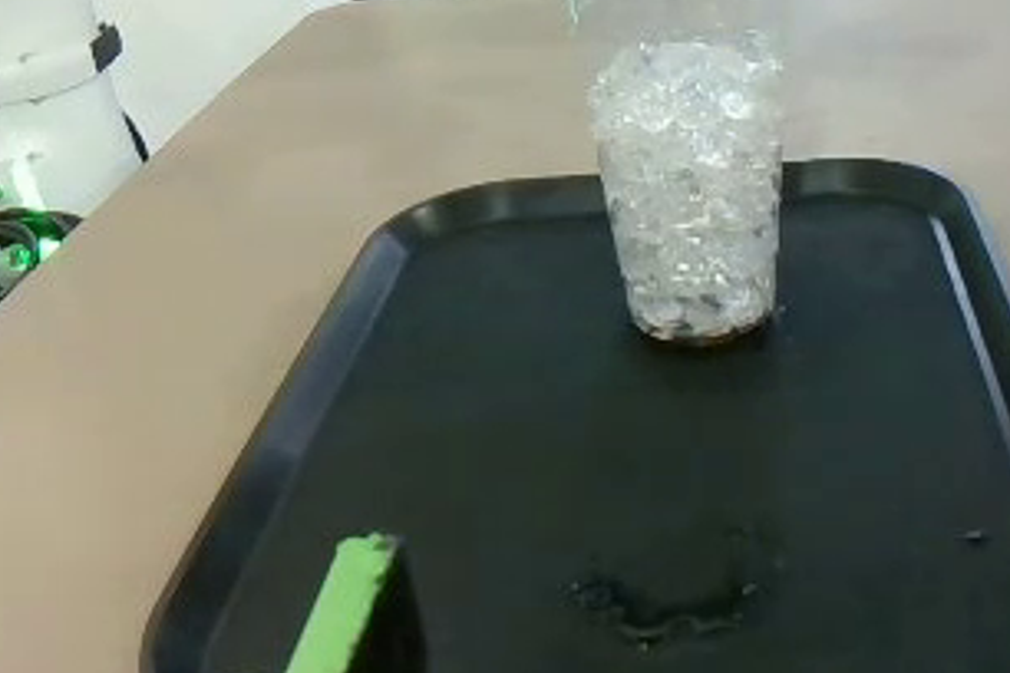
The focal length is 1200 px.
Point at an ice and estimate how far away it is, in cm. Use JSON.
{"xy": [684, 107], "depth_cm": 37.5}
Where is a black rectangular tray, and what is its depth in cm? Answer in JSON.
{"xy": [737, 569], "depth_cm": 30.8}
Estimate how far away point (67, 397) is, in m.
0.437
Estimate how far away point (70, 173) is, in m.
0.843
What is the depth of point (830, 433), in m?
0.354
